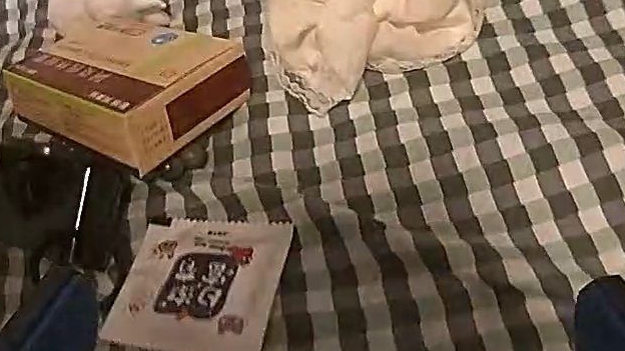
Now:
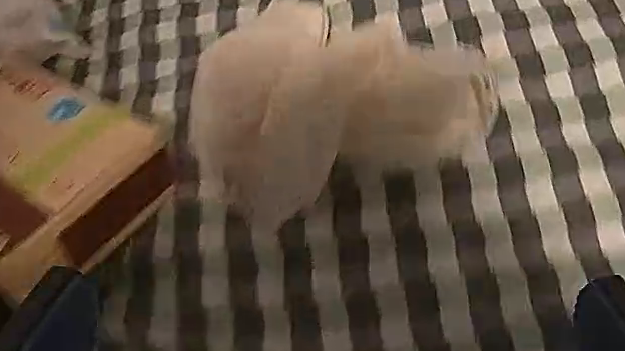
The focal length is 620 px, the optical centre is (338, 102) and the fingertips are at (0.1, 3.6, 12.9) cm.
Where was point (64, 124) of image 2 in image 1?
[163, 45]
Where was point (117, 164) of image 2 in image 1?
[210, 61]
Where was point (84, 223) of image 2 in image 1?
[186, 99]
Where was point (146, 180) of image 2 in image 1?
[228, 81]
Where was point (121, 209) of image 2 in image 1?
[210, 99]
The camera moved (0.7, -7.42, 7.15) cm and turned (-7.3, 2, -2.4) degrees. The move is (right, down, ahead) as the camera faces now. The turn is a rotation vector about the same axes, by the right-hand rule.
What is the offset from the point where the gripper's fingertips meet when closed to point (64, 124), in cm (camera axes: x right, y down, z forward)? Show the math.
Same point in image 1: (163, 45)
Lens distortion: noticeable, but triangulation still works here
Without the rotation = (163, 45) rotated by (7.3, -2, 2.4) degrees = (140, -45)
Disparity in y = -45 − 124 = -169 px
Pixels from centre = -45 − 102 = -147 px
Depth = (focal length × move down − pixels from centre × move ahead) / disparity = (620 × (-7.42) − (-147) × 7.15) / (-169) = (-4600.4 − (-1051.05)) / (-169) = -3549.35 / (-169) = 21.0 cm
Right of the camera ≈ -10.0 cm
Down from the camera ≈ 0.8 cm
Offset = (right, down, depth) − fingertips = (-10.0, 0.8, 21.0) − (0.1, 3.6, 12.9) = (-10.1, -2.8, 8.1) cm
Between the fingers? no
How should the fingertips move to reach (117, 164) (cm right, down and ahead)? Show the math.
Same point in image 1: (210, 61)
Lens distortion: small
Without the rotation = (210, 61) rotated by (7.3, -2, 2.4) degrees = (188, -26)
Disparity in y = -26 − 164 = -190 px
Pixels from centre = -26 − 102 = -128 px
Depth = (focal length × move down − pixels from centre × move ahead) / disparity = (620 × (-7.42) − (-128) × 7.15) / (-190) = (-4600.4 − (-915.2)) / (-190) = -3685.2 / (-190) = 19.4 cm
Right of the camera ≈ -7.3 cm
Down from the camera ≈ 2.0 cm
Offset = (right, down, depth) − fingertips = (-7.3, 2.0, 19.4) − (0.1, 3.6, 12.9) = (-7.4, -1.6, 6.5) cm
Between the fingers? no
